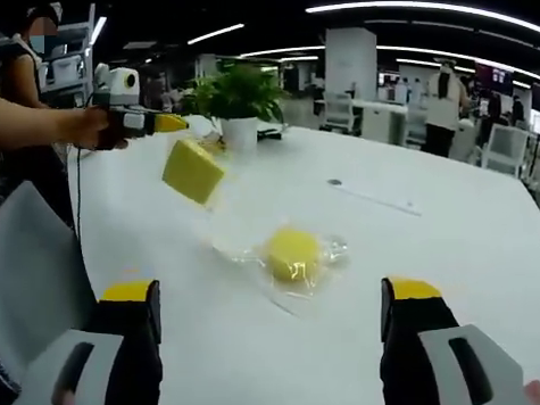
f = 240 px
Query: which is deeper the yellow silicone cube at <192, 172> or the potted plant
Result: The potted plant.
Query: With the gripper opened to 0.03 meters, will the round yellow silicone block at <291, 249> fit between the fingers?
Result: No.
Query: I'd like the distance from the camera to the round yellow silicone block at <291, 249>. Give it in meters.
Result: 0.329 meters.
